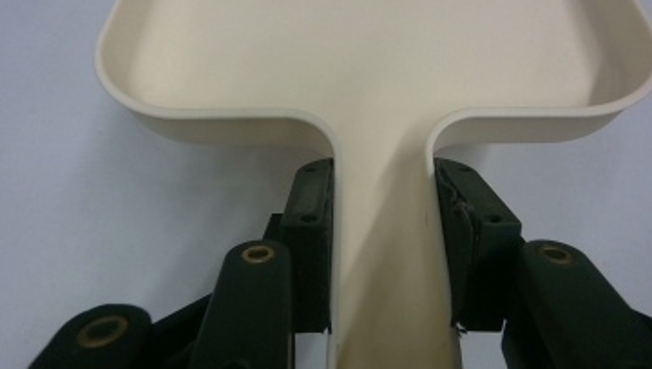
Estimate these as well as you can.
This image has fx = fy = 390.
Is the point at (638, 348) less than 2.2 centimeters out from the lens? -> No
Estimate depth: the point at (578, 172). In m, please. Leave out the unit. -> 0.180
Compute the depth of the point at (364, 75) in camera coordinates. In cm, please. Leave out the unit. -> 12.0
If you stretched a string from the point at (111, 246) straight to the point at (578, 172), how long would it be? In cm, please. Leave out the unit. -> 21.3
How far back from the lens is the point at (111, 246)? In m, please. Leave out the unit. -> 0.171
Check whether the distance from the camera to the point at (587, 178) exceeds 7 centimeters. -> Yes
